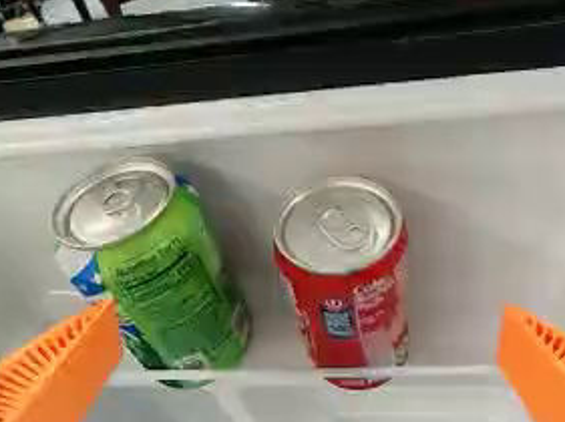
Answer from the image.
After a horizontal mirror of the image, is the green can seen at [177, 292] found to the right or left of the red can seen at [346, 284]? Right.
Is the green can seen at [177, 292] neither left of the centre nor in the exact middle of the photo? No.
